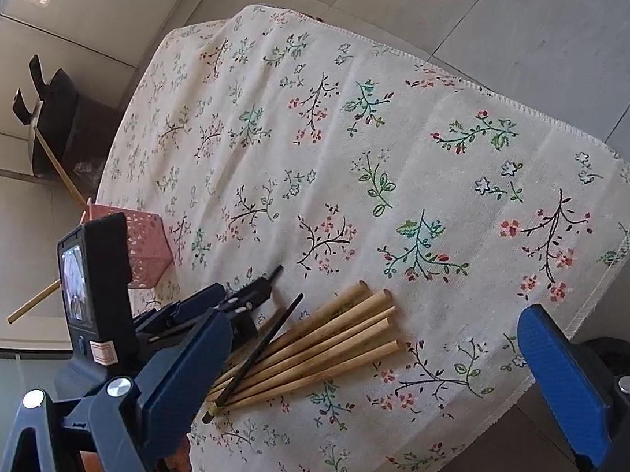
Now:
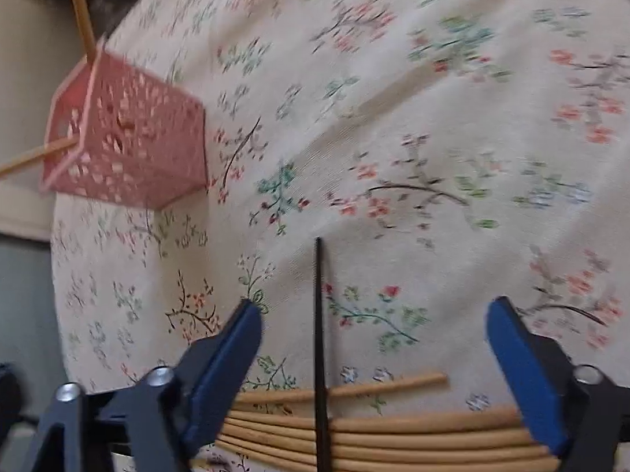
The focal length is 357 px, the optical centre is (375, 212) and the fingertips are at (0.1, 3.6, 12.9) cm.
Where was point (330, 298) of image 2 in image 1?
[230, 288]
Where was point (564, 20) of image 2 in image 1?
[294, 77]
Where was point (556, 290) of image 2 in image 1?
[317, 234]
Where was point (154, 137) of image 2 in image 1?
[139, 246]
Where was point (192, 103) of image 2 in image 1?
[152, 217]
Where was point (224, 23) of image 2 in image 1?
[154, 163]
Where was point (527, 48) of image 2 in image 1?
[277, 109]
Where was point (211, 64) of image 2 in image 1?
[156, 191]
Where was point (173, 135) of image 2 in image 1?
[149, 240]
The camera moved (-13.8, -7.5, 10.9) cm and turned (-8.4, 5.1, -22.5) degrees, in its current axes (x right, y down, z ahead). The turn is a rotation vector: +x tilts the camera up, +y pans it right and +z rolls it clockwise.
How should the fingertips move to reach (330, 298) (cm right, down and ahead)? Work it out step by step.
Same point in image 1: (230, 288)
Lens distortion: too large to triangulate
Depth by eye ≈ 17.1 cm
Right of the camera = (x − centre x) × depth ÷ focal length = (330 − 375) × 17.1 ÷ 357 = -2.2 cm
Down from the camera = (y − centre y) × depth ÷ focal length = (298 − 212) × 17.1 ÷ 357 = 4.1 cm
Offset = (right, down, depth) − fingertips = (-2.2, 4.1, 17.1) − (0.1, 3.6, 12.9) = (-2.3, 0.5, 4.2) cm
Between the fingers? no
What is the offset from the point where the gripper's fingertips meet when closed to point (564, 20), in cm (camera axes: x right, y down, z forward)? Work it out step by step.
Same point in image 1: (294, 77)
Lens distortion: too large to triangulate
Depth by eye ≈ 15.1 cm
Right of the camera ≈ 10.1 cm
Down from the camera ≈ -10.3 cm
Offset = (right, down, depth) − fingertips = (10.1, -10.3, 15.1) − (0.1, 3.6, 12.9) = (10.0, -13.9, 2.2) cm
Between the fingers? no
